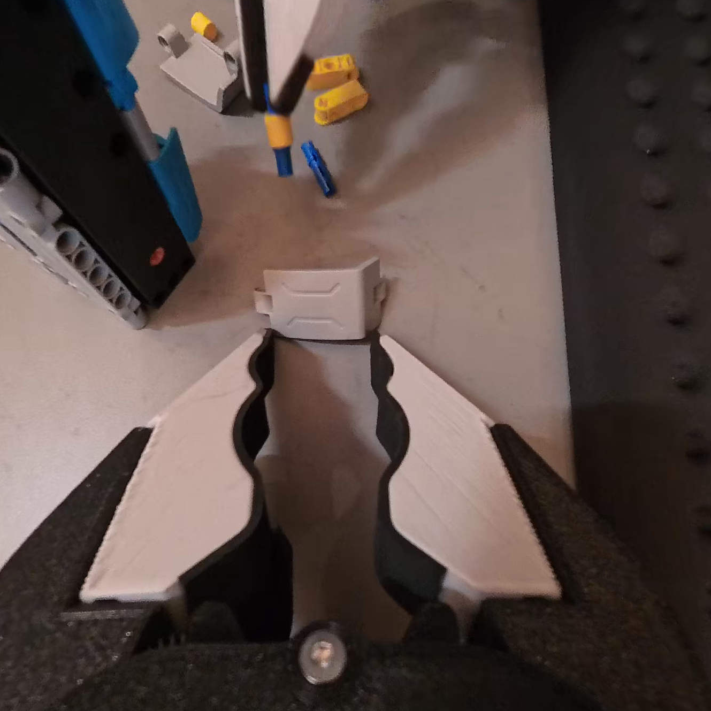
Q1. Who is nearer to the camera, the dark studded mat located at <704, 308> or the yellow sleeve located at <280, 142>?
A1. The yellow sleeve.

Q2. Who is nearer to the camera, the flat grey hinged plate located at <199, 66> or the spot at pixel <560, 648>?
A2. The spot at pixel <560, 648>.

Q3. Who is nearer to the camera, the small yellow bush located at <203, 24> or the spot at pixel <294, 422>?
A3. The spot at pixel <294, 422>.

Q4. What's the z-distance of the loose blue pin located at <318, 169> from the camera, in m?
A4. Around 0.171 meters.

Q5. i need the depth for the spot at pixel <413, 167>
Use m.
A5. Around 0.181 meters.

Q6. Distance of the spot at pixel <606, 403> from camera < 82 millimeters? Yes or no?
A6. No.

